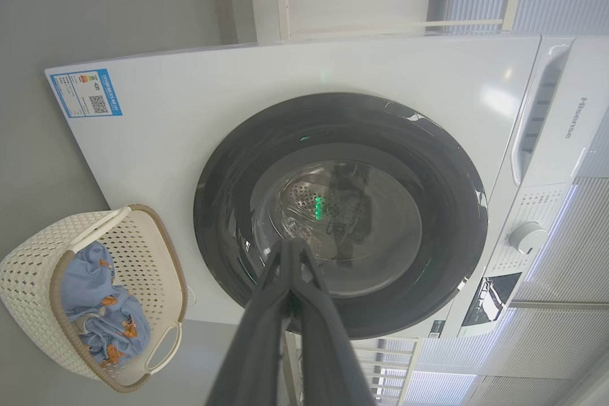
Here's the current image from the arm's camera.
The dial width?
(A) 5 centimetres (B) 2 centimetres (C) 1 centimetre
(A)
